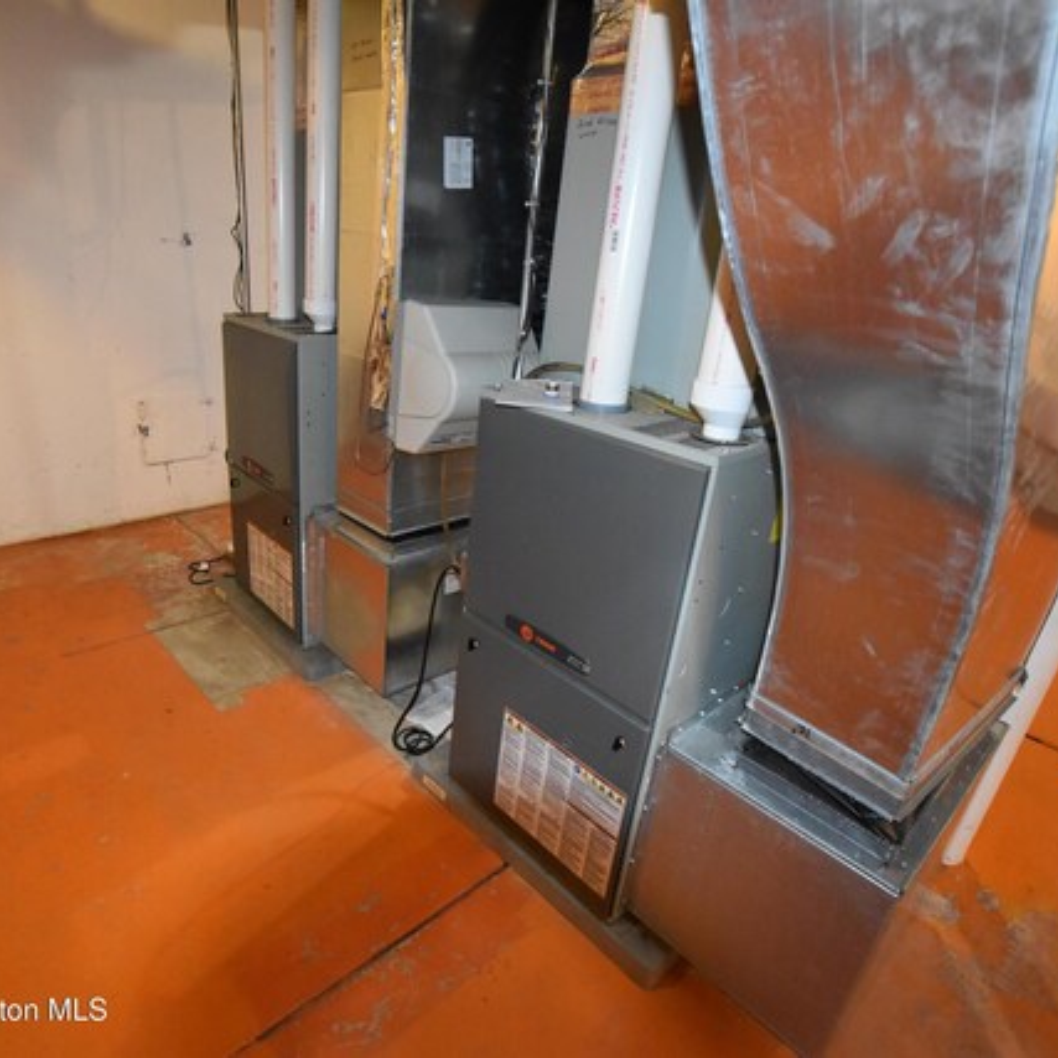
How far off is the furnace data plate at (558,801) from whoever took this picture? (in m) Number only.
1.52
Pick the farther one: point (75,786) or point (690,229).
point (75,786)
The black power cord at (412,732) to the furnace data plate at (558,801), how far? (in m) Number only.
0.56
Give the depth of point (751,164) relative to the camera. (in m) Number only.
0.95
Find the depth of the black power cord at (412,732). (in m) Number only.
2.00
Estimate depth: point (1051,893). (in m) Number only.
1.69
